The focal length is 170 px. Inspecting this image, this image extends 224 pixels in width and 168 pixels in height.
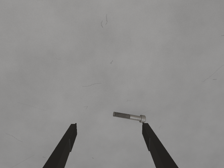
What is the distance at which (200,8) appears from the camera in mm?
174

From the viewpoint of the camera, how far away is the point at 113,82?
0.190 meters

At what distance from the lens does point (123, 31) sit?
174 millimetres

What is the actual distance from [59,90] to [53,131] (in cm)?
5.5

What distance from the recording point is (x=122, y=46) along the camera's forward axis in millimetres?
179

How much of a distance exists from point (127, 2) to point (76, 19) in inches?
2.12

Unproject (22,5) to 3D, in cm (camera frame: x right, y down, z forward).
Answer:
(-8.7, -7.7, 15.9)

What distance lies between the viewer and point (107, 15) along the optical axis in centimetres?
16.8

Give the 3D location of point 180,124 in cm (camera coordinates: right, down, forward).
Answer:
(8.8, 5.2, 21.5)

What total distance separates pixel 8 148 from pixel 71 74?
0.126m

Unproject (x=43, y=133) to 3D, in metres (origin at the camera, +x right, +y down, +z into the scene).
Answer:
(-0.084, 0.061, 0.203)

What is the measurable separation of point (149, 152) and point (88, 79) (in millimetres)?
131

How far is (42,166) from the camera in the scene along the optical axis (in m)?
0.218

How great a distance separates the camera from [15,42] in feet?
0.553

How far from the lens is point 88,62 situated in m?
0.181

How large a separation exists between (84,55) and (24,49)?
6.3 cm

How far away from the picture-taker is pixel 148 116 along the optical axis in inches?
8.17

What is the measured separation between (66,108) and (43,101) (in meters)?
0.027
